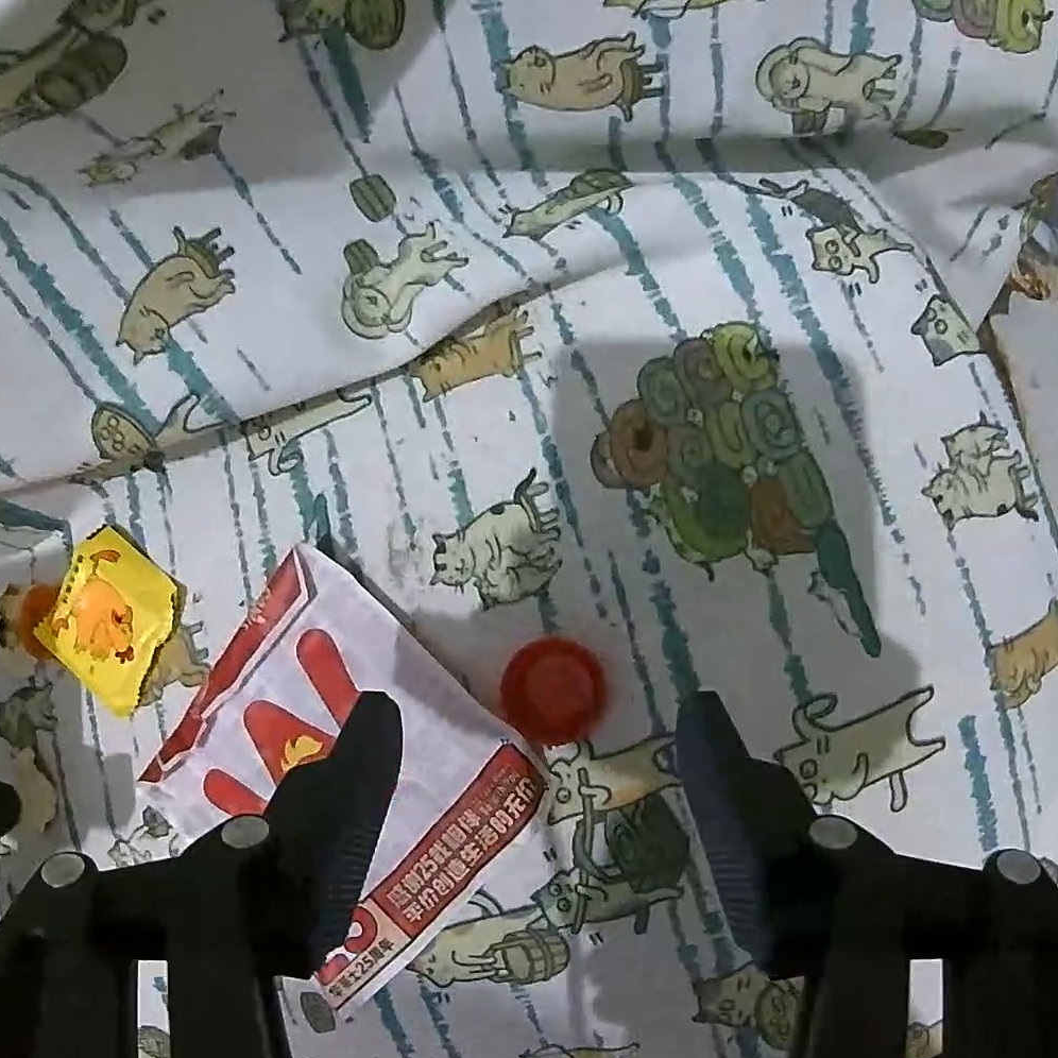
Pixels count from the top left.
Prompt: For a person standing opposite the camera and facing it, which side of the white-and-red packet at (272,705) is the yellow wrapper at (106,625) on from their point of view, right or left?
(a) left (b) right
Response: b

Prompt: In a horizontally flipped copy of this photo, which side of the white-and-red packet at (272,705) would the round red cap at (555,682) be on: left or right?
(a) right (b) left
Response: b

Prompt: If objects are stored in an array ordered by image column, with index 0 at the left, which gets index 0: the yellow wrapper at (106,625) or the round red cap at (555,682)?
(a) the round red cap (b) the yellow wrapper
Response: b

